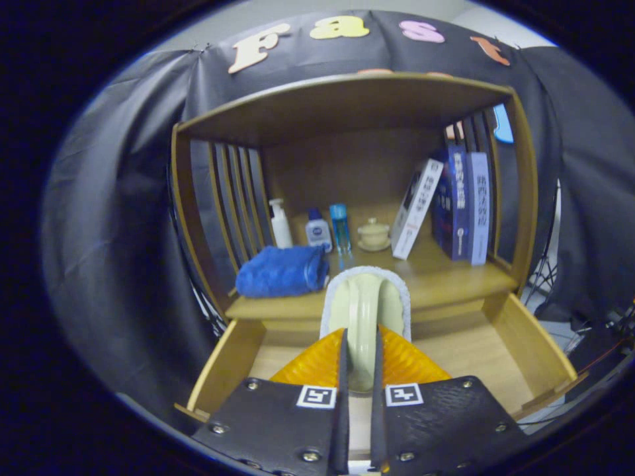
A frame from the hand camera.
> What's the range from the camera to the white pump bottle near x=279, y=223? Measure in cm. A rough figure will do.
Approximately 56 cm
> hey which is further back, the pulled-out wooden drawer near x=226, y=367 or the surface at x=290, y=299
The surface at x=290, y=299
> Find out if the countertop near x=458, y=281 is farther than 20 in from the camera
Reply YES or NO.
NO
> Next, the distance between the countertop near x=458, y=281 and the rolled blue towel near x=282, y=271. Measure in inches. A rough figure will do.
Approximately 12 in
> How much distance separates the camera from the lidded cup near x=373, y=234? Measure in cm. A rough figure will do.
Approximately 50 cm
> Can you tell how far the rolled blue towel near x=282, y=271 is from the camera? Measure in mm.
Approximately 377 mm
